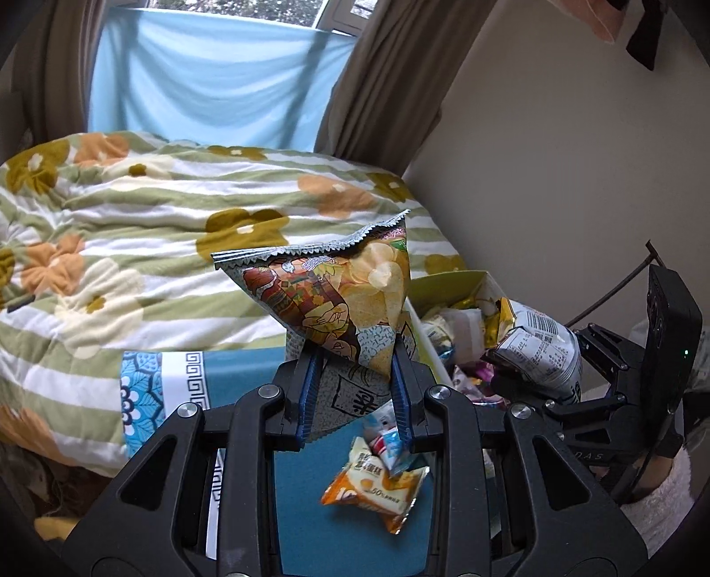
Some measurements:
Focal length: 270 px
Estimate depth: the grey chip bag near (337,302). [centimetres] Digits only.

9.8

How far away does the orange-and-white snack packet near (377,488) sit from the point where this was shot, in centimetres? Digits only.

24.1

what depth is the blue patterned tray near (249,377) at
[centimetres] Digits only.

33.1

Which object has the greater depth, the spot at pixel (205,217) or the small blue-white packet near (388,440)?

spot at pixel (205,217)

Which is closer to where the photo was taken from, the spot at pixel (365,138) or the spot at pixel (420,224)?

spot at pixel (420,224)

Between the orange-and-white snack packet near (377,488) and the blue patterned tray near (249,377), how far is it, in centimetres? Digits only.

22.0

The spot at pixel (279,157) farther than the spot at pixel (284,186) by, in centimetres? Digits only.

16.5

